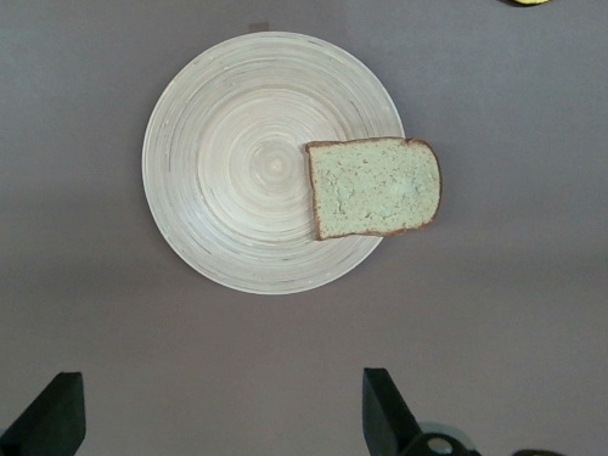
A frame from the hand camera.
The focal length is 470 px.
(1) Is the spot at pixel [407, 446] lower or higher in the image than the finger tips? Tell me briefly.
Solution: In the image, the spot at pixel [407, 446] appears lower than the finger tips.
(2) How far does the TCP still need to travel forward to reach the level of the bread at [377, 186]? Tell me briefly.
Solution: 36.7 centimeters from the fingertips.
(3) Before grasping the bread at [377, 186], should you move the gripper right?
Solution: Yep.
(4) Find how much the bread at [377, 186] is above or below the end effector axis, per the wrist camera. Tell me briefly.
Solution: Target offset 4.6 centimeters up.
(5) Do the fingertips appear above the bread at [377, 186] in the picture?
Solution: Nope.
